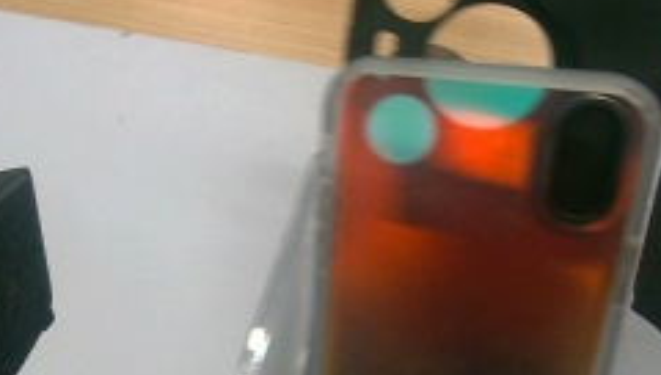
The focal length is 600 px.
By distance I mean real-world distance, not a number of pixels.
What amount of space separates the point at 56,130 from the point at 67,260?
7.2cm

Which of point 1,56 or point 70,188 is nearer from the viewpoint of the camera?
point 70,188

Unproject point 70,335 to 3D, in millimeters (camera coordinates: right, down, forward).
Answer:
(-103, 58, 229)

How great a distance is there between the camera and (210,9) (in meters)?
0.339

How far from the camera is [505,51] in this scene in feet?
0.958

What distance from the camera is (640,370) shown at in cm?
19.5

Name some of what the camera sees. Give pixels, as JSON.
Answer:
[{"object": "orange-red phone case", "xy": [466, 323]}]

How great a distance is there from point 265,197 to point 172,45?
0.350ft

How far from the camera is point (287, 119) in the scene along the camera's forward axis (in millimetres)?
267

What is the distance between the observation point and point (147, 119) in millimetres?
279

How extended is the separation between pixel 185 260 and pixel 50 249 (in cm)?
6.3

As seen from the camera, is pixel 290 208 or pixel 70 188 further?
pixel 70 188

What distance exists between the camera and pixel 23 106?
0.294 meters

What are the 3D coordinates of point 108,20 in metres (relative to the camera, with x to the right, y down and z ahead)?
(-0.131, -0.098, 0.347)

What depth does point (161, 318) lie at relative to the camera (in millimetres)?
228

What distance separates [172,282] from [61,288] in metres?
0.048

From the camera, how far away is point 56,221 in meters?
0.257
